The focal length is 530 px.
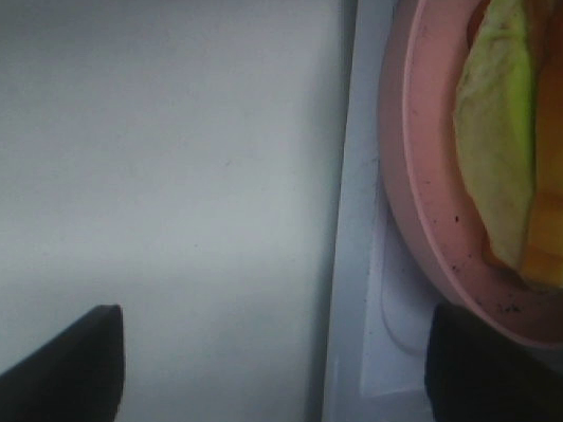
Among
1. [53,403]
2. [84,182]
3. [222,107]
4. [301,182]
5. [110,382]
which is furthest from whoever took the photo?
[301,182]

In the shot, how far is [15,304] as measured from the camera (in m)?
0.214

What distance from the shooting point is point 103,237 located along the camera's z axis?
0.748ft

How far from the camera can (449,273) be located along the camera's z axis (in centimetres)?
21.8

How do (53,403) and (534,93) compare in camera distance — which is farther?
(534,93)

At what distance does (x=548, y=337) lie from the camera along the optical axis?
0.252 metres

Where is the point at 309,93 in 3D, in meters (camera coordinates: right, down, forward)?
(0.014, -0.060, 0.270)

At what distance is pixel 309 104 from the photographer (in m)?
0.270

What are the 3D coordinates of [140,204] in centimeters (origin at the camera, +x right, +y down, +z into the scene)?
(-6.3, -0.3, 23.4)

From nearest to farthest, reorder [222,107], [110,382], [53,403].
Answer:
[53,403]
[110,382]
[222,107]

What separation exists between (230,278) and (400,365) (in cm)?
9.0

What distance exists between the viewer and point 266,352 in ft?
0.887

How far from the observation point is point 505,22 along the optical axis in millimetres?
242

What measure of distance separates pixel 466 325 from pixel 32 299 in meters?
0.178

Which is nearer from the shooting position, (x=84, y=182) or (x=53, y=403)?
(x=53, y=403)

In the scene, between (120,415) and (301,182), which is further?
(301,182)

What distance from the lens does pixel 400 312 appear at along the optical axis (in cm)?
24.9

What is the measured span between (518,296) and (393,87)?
125mm

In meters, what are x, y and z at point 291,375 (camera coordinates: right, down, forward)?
(0.005, 0.086, 0.278)

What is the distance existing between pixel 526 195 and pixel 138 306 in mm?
183

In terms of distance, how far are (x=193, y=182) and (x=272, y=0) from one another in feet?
0.316

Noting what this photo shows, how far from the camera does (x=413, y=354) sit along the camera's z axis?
0.830 feet

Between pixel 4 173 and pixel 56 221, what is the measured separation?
0.027m
